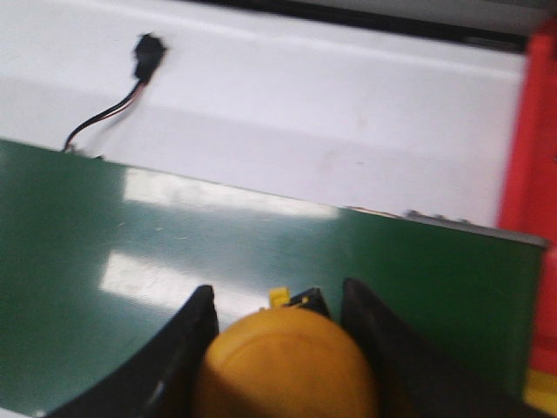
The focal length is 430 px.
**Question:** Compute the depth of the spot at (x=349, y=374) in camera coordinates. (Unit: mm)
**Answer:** 82

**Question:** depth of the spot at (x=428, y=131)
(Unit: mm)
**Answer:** 326

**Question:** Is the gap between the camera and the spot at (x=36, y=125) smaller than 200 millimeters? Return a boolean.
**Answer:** false

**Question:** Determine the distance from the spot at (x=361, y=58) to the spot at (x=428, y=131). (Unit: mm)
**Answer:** 81

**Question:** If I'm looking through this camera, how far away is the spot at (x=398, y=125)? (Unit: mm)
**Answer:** 329

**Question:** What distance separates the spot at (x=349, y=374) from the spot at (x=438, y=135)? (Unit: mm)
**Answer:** 277

